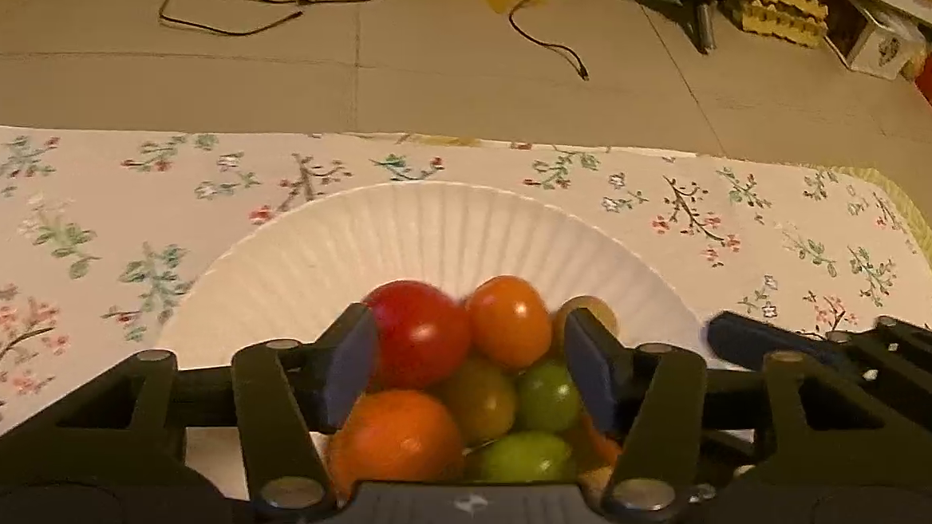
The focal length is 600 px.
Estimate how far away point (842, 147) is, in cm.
107.1
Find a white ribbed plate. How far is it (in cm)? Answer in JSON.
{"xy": [325, 255], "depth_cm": 21.1}
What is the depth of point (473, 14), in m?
1.006
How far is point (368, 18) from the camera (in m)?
0.932
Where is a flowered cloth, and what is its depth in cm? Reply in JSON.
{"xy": [15, 262], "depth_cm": 20.1}
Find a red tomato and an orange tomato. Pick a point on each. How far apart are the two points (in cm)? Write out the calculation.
Red tomato: at (423, 327), depth ≈ 18.6 cm
Orange tomato: at (511, 330), depth ≈ 20.1 cm
Offset in the image plane ≈ 3.0 cm
Depth offset = 20.1 - 18.6 = 1.5 cm
Straight-line distance = √(offset in the image plane² + depth offset²) = √(3.0² + 1.5²) = 3.4 cm
